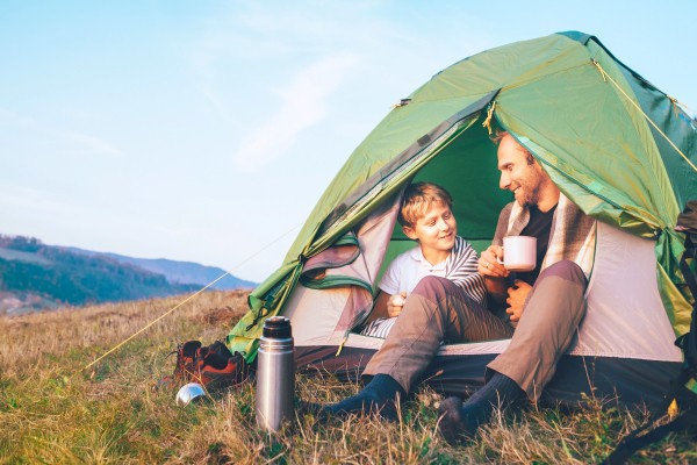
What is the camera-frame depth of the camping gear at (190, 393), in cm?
307.8
